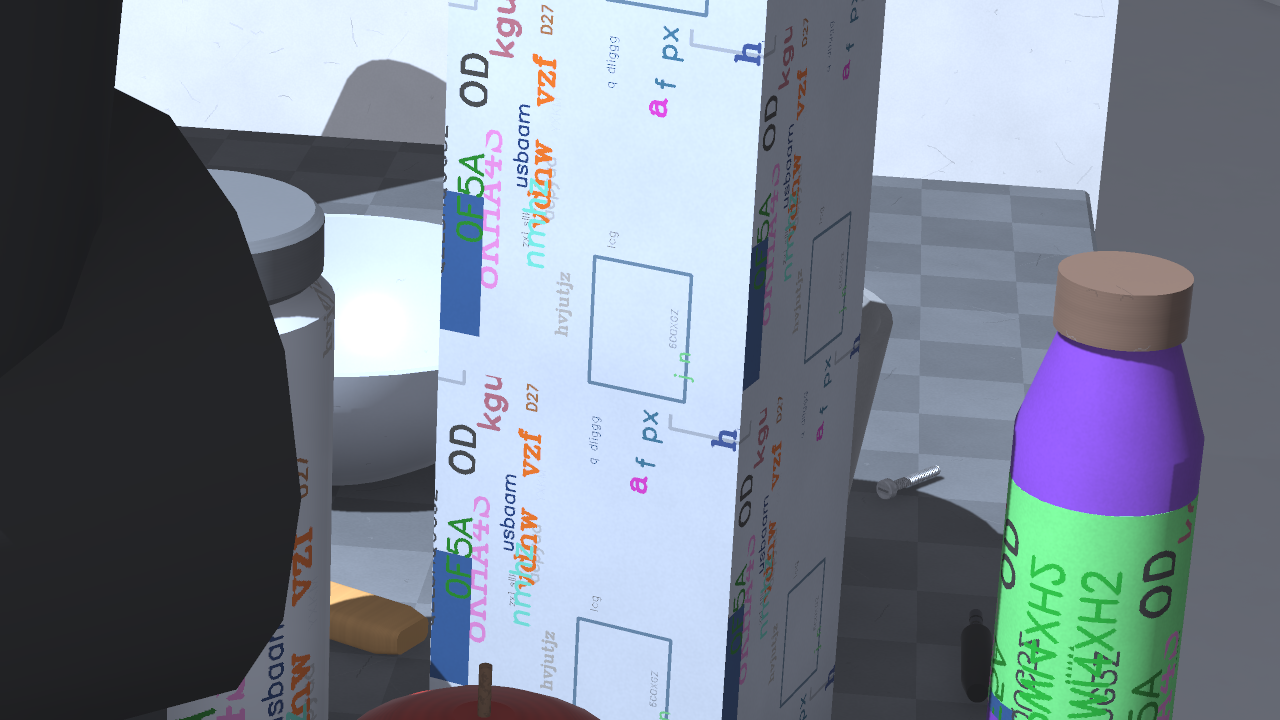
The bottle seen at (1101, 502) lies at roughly 72.4 cm from the camera.
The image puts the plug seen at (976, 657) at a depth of 80.5 cm.
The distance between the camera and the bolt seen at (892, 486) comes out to 91.2 cm.
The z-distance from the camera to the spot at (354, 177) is 116.6 cm.
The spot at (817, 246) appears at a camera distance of 70.5 cm.
